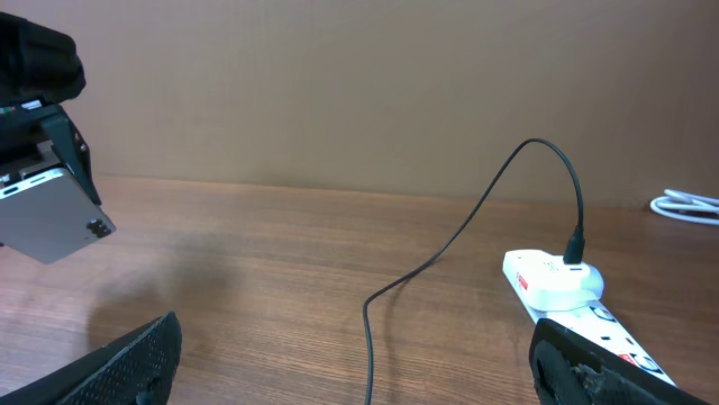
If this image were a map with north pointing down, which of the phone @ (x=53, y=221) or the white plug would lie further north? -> The white plug
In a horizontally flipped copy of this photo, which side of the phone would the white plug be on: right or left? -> Left
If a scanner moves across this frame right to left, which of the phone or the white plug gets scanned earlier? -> The white plug
